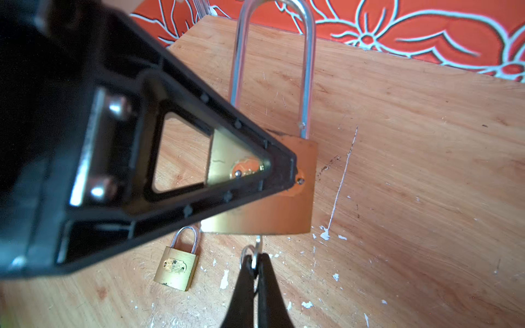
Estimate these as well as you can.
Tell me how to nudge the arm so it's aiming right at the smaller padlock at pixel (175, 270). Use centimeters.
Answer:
left 10.1; down 13.9
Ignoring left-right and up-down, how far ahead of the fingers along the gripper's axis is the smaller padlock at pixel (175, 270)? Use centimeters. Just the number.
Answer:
9.0
